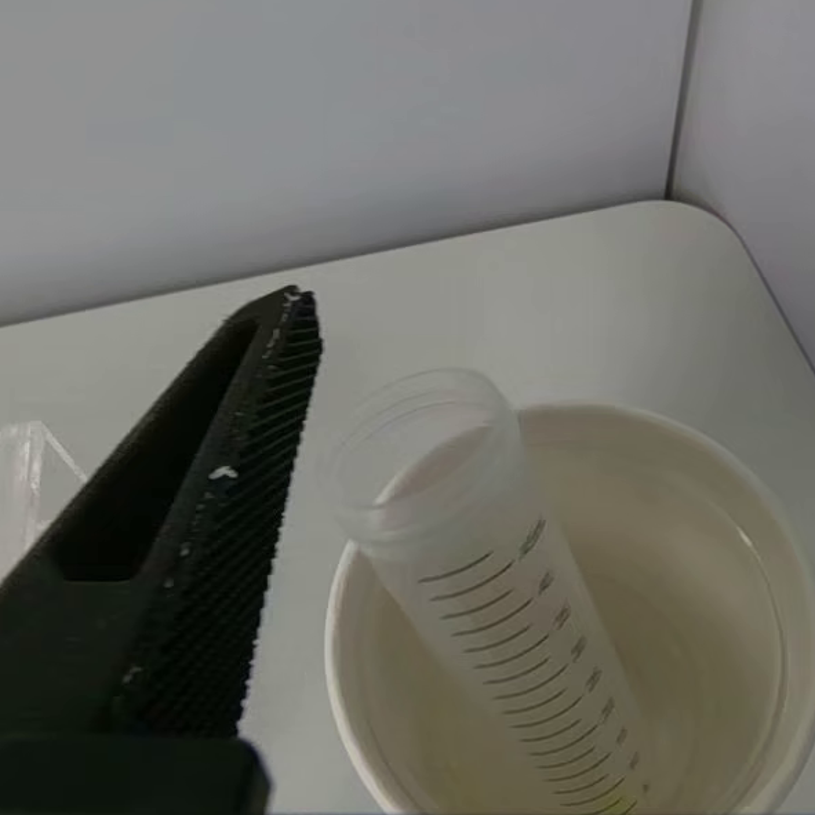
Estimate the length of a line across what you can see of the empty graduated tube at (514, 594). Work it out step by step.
Physical span ≈ 2.8 cm
Edge pixels: (417, 634), (577, 569)
Apparent span = √((577 − 417)² + (634 − 569)²) = 173 px
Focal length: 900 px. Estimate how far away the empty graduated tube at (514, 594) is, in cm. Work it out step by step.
Distance = focal length × physical span / apparent span = 900 × 2.8 / 173 = 14.6 cm
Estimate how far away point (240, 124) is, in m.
0.275
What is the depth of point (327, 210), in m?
0.311
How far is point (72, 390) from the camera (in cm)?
27.8
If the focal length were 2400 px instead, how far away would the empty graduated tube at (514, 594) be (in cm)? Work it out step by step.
Distance = focal length × physical span / apparent span = 2400 × 2.8 / 173 = 38.8 cm
